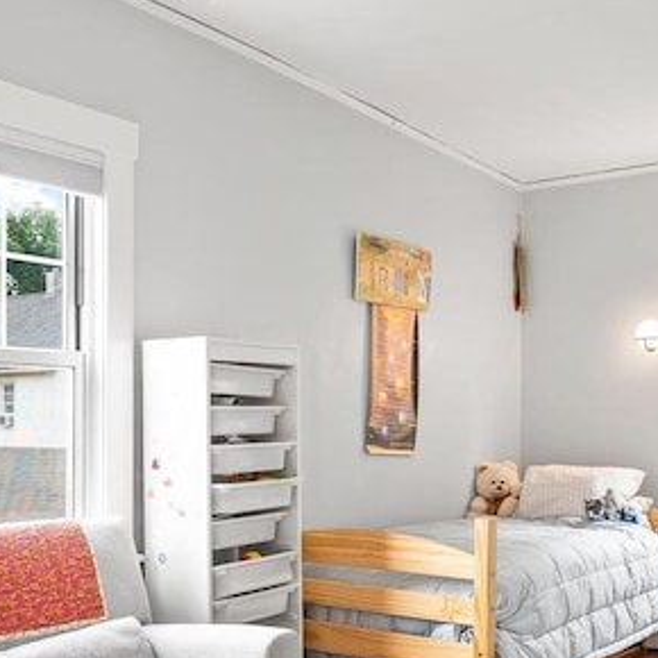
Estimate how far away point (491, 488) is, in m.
4.938
